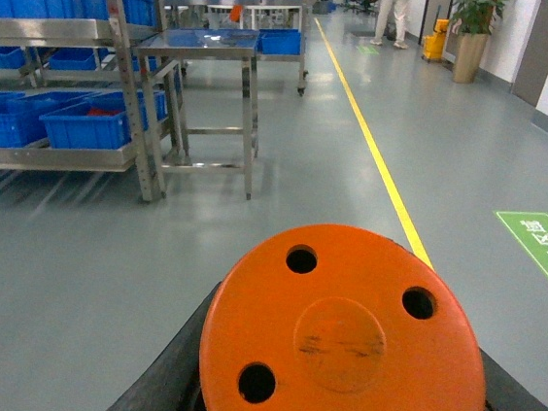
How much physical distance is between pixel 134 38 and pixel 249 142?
721 mm

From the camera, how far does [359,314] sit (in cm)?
6.7

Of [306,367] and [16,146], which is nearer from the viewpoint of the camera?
[306,367]

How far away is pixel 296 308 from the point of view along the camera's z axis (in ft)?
0.22

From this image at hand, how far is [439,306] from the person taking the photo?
0.219 feet

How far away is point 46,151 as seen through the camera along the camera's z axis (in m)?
1.79

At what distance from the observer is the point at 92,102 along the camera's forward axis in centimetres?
216.4

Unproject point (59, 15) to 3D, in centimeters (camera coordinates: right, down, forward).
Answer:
(-83.3, -74.2, 150.0)

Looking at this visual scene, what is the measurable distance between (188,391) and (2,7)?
75.99 inches

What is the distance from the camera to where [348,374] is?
0.07 m

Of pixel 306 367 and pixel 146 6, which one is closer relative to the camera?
pixel 306 367

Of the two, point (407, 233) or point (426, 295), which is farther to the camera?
point (407, 233)

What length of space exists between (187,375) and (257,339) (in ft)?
0.05

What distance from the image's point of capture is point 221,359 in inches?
2.59

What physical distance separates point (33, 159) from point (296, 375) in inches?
82.32

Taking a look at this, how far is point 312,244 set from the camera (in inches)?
2.76

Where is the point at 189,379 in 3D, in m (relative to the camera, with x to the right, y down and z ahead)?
(-0.015, 0.031, 0.069)
